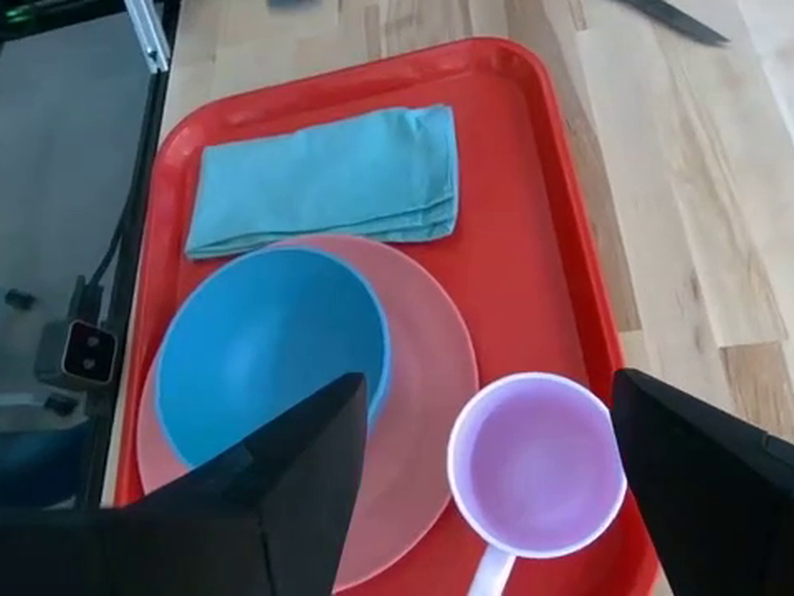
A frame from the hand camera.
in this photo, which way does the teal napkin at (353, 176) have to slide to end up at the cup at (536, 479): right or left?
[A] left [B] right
[B]
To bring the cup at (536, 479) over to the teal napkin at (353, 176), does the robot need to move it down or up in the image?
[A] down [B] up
[B]
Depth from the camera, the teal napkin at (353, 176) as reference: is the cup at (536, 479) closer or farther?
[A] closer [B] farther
[A]
